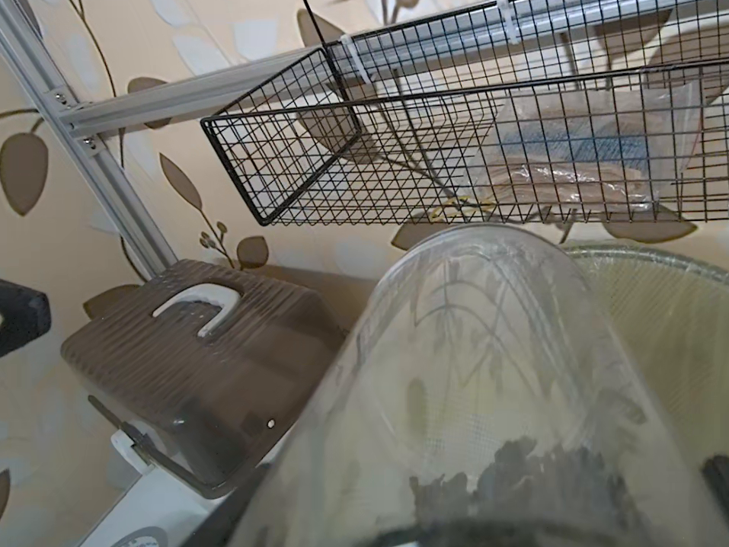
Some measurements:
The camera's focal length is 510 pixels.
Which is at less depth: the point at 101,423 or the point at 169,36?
The point at 169,36.
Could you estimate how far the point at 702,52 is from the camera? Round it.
Around 12 inches.
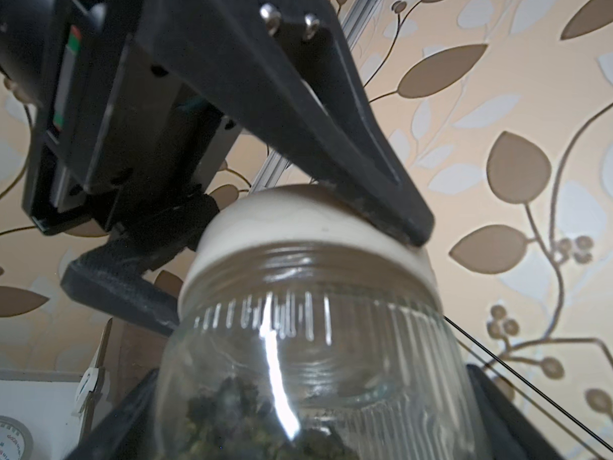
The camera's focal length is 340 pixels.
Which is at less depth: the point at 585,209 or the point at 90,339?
The point at 585,209.
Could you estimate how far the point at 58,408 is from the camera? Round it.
Around 24 inches.
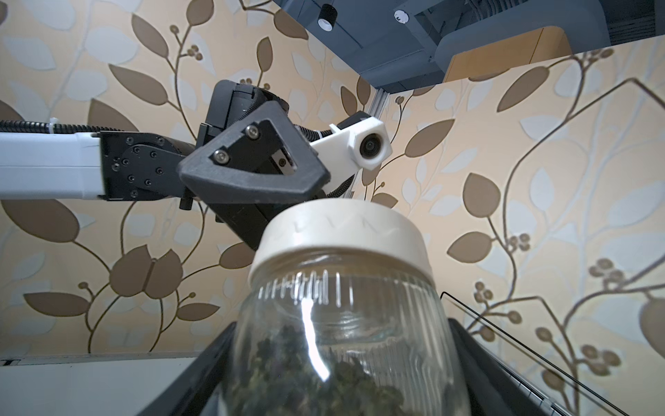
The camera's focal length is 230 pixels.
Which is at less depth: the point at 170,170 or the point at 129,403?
The point at 170,170.
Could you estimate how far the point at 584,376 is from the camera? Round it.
Around 12 inches.
